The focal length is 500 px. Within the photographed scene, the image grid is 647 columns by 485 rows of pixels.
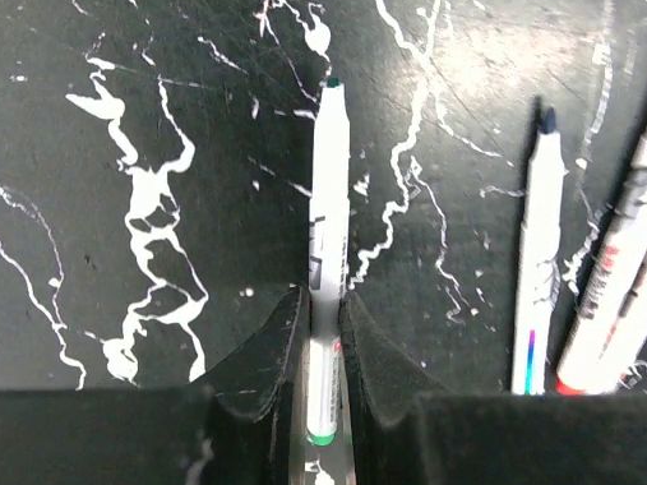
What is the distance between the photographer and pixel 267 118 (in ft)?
0.42

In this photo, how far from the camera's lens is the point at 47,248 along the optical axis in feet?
0.49

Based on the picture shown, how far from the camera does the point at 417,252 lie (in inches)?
6.03

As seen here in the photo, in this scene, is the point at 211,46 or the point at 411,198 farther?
the point at 411,198

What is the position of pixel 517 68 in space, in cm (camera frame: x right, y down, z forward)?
(4.8, -4.3, 12.1)

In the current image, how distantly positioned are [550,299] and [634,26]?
3.32 inches

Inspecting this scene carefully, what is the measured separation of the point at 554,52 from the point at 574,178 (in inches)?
1.47

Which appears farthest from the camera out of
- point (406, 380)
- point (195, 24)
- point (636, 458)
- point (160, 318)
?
point (160, 318)

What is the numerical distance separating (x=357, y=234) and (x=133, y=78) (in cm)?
7.3

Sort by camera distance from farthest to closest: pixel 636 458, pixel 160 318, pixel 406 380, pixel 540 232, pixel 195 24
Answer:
pixel 160 318 > pixel 540 232 > pixel 195 24 > pixel 406 380 > pixel 636 458

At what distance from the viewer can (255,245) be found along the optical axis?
0.15 meters

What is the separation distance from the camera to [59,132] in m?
0.13

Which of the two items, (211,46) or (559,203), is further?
(559,203)

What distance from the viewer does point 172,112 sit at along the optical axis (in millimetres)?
127

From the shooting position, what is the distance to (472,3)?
0.11 metres

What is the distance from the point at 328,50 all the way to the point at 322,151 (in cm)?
2.4

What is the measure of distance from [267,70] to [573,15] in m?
0.07

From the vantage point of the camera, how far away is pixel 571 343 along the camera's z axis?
0.560 feet

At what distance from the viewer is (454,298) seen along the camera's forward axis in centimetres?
16.5

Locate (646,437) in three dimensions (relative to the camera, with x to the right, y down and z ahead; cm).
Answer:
(2.1, 1.3, 3.2)

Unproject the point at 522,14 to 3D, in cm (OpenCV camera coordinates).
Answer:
(4.6, -5.3, 11.4)
